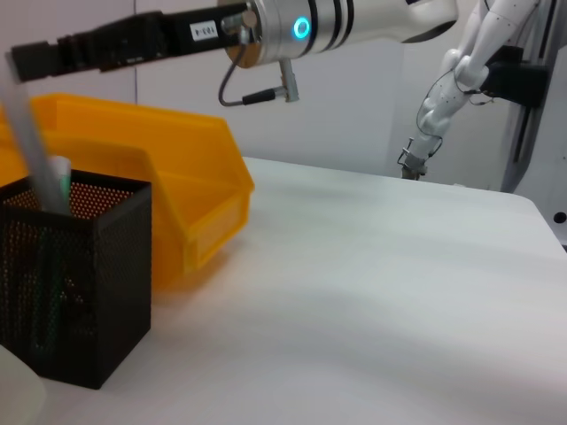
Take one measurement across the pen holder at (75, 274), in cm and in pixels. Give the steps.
Actual span ~ 13.5 cm
Edge pixels: (76, 170), (76, 384)
Span in the image = 384 - 170 = 214 px
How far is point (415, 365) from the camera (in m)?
0.37
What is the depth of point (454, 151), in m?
2.34
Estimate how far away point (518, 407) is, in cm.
33.7
